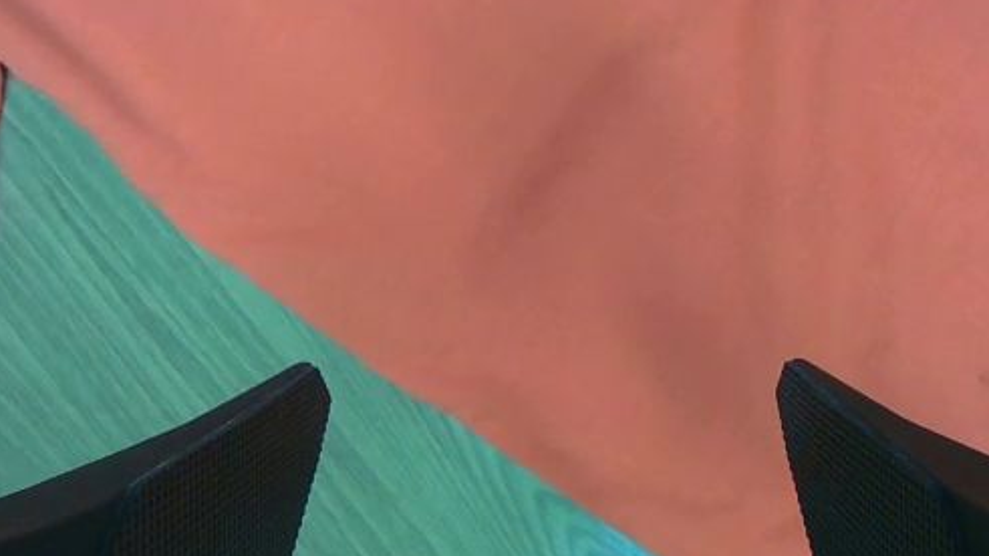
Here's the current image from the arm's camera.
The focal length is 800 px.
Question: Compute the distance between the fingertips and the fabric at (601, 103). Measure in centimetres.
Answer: 12.2 cm

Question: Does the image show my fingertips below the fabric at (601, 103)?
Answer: yes

